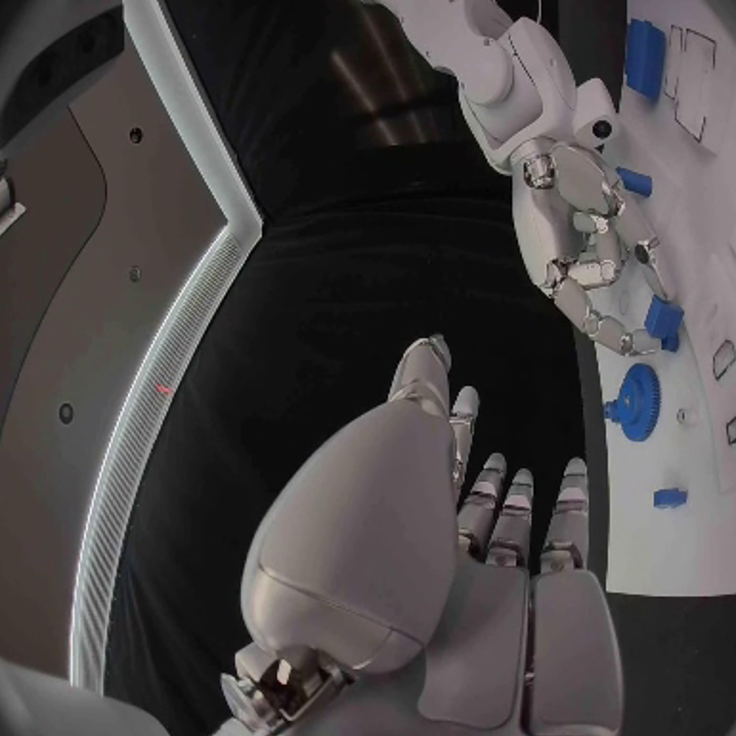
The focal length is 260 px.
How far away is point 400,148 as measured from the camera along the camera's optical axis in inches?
38.12

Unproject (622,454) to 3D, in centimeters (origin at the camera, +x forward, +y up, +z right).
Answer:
(18.4, -7.0, 26.8)

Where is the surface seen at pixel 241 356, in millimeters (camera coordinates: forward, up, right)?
(978, 41, -505)

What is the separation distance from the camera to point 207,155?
113.2 centimetres

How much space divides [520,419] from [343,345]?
54.1 centimetres

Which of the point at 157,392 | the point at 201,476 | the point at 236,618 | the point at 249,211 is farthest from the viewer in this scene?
the point at 249,211

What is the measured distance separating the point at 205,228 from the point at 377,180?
924 millimetres

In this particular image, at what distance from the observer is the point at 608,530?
186 mm

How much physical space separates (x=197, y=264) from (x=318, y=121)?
826mm

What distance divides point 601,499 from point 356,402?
0.59m

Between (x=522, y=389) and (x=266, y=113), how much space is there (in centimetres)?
147.8

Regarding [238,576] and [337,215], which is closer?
[238,576]

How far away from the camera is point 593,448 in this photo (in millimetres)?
248

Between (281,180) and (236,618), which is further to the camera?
(281,180)

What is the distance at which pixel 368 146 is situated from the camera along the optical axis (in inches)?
39.64

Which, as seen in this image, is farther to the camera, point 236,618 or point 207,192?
point 207,192

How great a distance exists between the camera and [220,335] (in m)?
1.09

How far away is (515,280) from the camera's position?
70.1 centimetres

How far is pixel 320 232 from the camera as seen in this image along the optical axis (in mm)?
1137

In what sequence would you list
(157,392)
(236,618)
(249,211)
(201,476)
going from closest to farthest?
(236,618), (201,476), (157,392), (249,211)

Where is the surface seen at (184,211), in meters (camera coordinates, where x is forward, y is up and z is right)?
(1.098, 0.664, -0.970)

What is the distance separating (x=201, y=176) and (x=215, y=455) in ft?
3.89

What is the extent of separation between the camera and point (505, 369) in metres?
0.60
